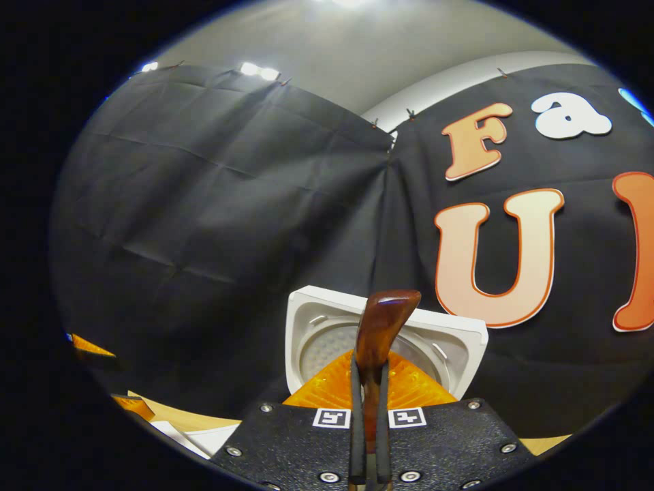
**Check whether the spoon handle near <379, 328> lies at a greater depth than point <227, 161>.**
No

**Check whether point <510, 192> lies at a greater depth than point <368, 141>.**
No

**Check whether point <372, 256> lies at a greater depth than point <514, 231>.**
Yes

**Check whether point <289, 408> lies at a greater depth than point <298, 267>.**
No

